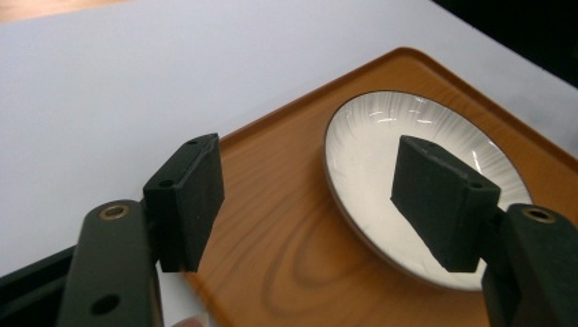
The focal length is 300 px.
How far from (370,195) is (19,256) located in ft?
0.773

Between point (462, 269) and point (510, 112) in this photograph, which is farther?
point (510, 112)

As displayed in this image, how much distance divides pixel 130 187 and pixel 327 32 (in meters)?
0.302

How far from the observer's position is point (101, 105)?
9.52 inches

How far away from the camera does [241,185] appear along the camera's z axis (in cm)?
22.6

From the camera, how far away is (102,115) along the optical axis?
0.237m

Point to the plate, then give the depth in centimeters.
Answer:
(368, 157), 26.4 centimeters

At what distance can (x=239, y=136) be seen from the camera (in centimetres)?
24.3

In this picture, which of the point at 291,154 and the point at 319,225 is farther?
the point at 291,154

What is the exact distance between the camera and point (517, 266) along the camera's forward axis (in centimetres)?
6.0

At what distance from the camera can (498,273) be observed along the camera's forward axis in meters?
0.072

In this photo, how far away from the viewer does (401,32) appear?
42.7cm

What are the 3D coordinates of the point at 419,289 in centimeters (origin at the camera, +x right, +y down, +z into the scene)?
(9.3, 9.0, 21.1)

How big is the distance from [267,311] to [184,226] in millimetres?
129

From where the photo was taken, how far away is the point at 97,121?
0.232m

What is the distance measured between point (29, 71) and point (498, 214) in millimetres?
332

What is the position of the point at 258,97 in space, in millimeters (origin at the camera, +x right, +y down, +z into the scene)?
(-30, -64, 287)

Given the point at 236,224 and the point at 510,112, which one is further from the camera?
the point at 510,112
